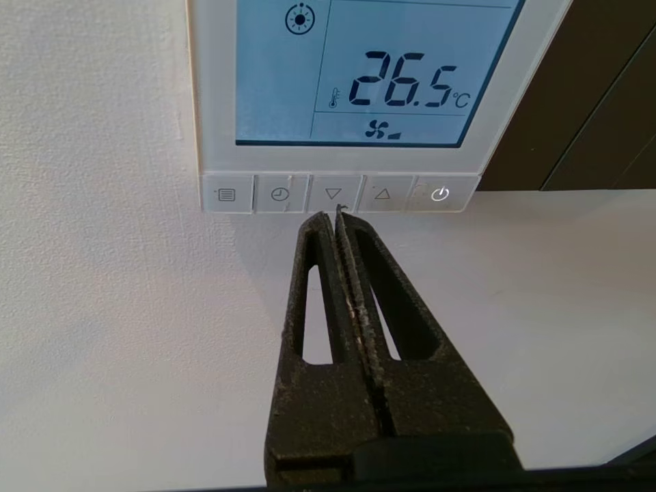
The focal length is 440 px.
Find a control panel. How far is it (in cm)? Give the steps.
Position in the image: (214, 102)
Opposite edges: (195, 106), (516, 106)
Span in the image = 516 − 195 = 321 px
True span ≈ 8.2 cm
Distance = focal length × true span ÷ span in the image = 440 × 8.2 ÷ 321 = 11.2 cm
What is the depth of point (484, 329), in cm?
23.0
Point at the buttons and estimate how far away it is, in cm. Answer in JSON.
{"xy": [337, 194], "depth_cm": 12.8}
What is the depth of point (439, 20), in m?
0.094
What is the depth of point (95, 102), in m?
0.124
